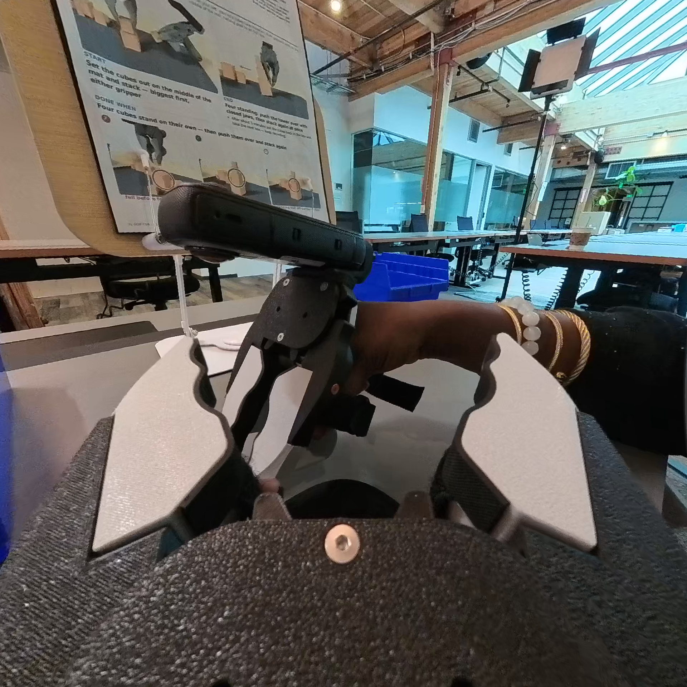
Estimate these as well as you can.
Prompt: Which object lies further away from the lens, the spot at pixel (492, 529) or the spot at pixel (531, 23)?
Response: the spot at pixel (531, 23)

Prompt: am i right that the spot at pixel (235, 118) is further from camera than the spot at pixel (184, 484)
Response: yes

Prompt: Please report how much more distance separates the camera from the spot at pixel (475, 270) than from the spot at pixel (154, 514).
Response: 453.1 cm

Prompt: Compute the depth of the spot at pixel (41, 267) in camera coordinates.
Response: 139.0 cm

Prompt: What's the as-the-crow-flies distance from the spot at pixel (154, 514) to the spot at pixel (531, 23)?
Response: 515.2 cm

